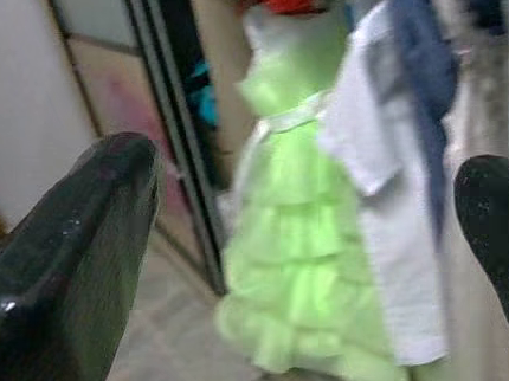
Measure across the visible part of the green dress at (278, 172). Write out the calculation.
Actual size: about 51.2 cm
Edges: (257, 61), (317, 370)
Size in the image = sqrt((317 - 257)^2 + (370 - 61)^2) = 315 px
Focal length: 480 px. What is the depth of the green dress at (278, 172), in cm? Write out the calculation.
Depth = focal length * actual size / size in the image = 480 * 51.2 / 315 = 78.0 cm
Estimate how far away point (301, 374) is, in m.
0.903
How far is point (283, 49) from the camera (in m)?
0.750
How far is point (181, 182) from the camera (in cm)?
102.8
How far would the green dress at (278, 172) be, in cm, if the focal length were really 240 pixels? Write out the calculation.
Depth = focal length * actual size / size in the image = 240 * 51.2 / 315 = 39.0 cm
